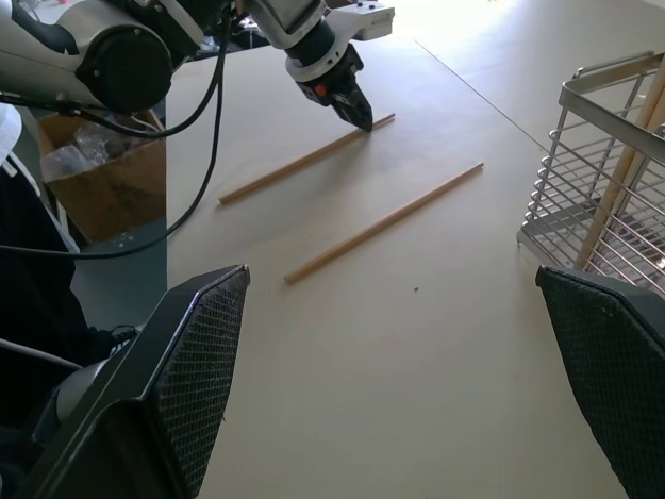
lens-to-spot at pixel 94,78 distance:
11.1 in
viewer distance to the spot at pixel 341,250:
14.4 in
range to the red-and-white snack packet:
no red-and-white snack packet in view
